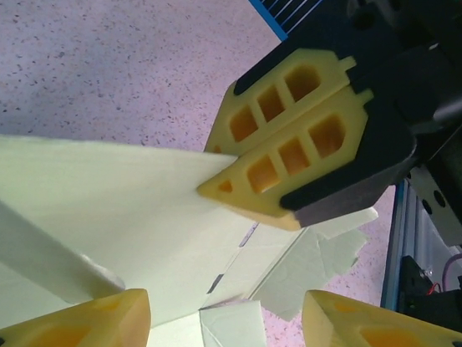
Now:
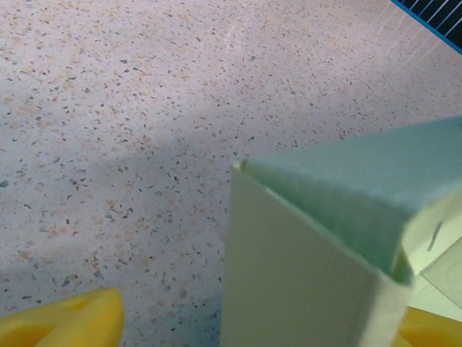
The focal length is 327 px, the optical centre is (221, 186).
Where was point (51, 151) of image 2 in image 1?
out of view
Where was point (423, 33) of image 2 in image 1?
[264, 31]
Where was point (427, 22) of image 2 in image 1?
[274, 19]
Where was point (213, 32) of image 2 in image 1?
[15, 19]
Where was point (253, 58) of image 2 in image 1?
[62, 54]
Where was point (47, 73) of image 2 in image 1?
out of view
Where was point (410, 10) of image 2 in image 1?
[262, 3]
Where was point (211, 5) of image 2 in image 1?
out of view
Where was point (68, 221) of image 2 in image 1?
out of view
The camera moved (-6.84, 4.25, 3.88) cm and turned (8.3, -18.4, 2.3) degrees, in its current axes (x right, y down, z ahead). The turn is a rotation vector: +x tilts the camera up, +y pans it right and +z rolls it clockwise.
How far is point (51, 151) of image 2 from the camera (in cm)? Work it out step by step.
Same point in image 1: out of view, so can't triangulate
Depth ≈ 15.5 cm
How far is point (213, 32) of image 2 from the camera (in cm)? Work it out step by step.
Same point in image 1: (15, 19)
Lens distortion: small
Without the rotation = (15, 19) rotated by (-8.3, 18.4, -2.3) degrees = (143, 97)
Parallax in x = 143 − 213 = -70 px
Pixels from centre = 143 − 221 = -78 px
Depth = (focal length × move right − pixels from centre × move ahead) / parallax = (327 × (-6.84) − (-78) × 3.88) / (-70) = (-2236.68 − (-302.64)) / (-70) = -1934.04 / (-70) = 27.6 cm
